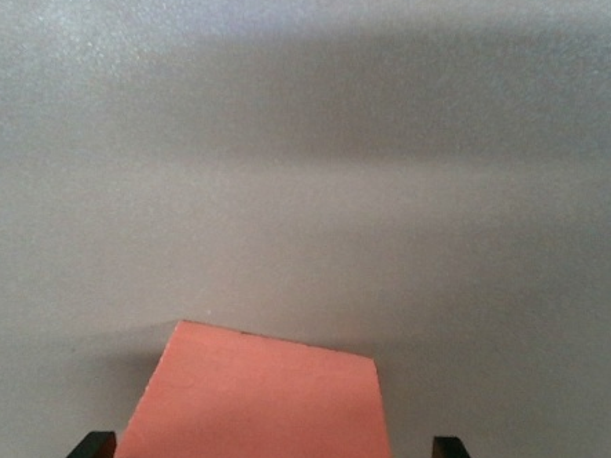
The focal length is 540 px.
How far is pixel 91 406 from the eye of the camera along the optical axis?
6.82 inches

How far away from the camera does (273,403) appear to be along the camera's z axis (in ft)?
0.434

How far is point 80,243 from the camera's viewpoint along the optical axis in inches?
6.10

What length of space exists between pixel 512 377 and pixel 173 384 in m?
0.106

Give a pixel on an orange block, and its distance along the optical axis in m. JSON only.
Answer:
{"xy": [262, 436], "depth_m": 0.120}

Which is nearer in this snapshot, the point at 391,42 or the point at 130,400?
the point at 391,42

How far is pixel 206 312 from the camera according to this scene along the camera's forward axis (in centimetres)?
16.2

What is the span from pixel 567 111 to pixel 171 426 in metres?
0.127

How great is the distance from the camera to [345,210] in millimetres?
151

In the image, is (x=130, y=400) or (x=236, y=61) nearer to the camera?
(x=236, y=61)

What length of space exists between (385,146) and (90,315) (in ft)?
0.332

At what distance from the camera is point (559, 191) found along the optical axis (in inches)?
5.85

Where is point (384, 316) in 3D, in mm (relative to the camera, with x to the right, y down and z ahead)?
(24, 27, 161)

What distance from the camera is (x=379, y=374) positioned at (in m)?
0.168

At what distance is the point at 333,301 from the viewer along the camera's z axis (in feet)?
0.525

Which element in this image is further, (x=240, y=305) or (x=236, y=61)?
(x=240, y=305)

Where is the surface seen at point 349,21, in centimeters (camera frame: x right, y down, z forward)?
(1.1, -5.1, 13.5)

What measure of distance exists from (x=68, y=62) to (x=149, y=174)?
34mm
